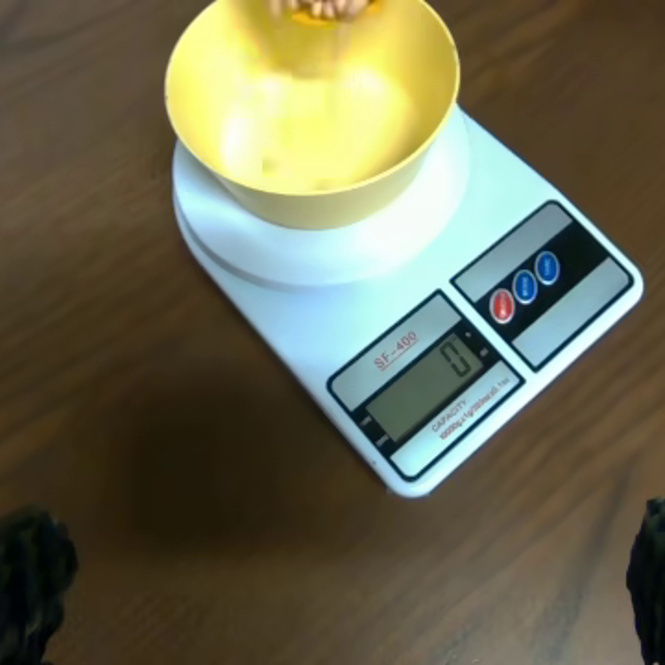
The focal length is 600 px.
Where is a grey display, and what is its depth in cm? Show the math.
Position in the image: (447, 368)
Opposite edges: (381, 424), (467, 349)
Size in pixels = √((467 − 381)² + (424 − 349)²) = 114 px
Actual size ≈ 5.0 cm
Depth = focal length × actual size / size in pixels = 600 × 5.0 / 114 = 26.3 cm
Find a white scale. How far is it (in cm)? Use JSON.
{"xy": [427, 307], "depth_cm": 26.7}
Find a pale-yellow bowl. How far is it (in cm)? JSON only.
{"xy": [311, 104], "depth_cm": 28.8}
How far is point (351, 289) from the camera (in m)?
0.269
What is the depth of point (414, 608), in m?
0.239
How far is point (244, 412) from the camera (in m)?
0.274
